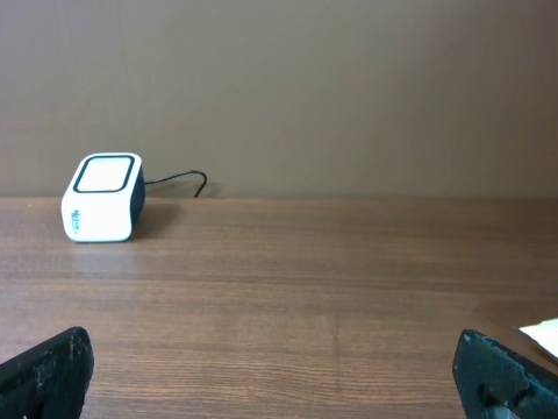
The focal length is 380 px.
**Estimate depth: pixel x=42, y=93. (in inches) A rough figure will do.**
Pixel x=42, y=93 sits about 23 inches away.

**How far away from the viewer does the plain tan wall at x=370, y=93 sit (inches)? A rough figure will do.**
Approximately 23 inches.

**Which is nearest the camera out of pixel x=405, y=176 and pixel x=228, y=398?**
Pixel x=228, y=398, it seems.

